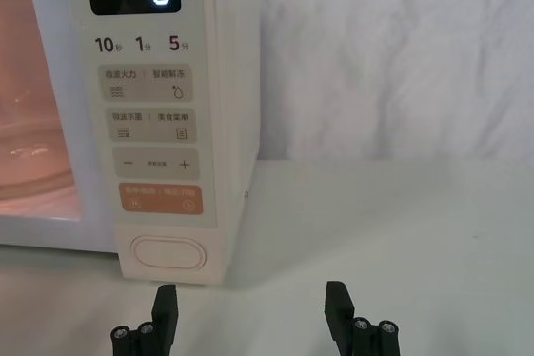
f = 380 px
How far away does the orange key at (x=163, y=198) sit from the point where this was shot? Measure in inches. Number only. 10
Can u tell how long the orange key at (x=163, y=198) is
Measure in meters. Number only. 0.06
